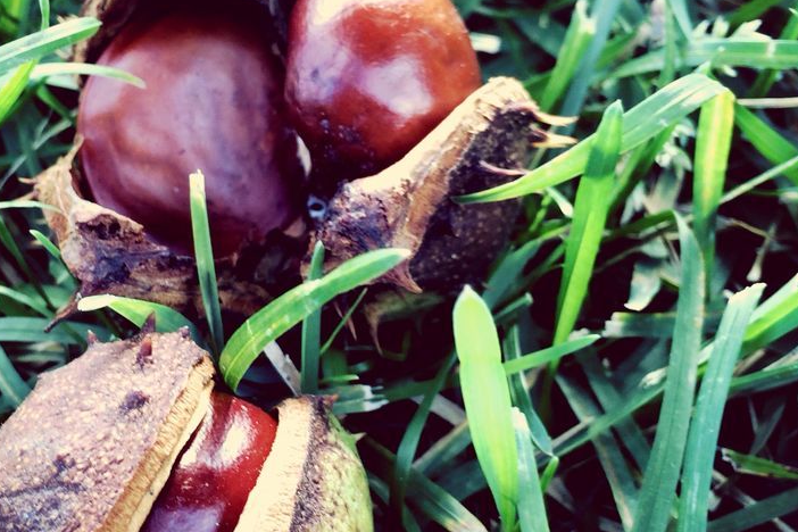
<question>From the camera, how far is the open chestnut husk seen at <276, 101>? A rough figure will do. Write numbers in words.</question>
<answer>Seven inches.</answer>
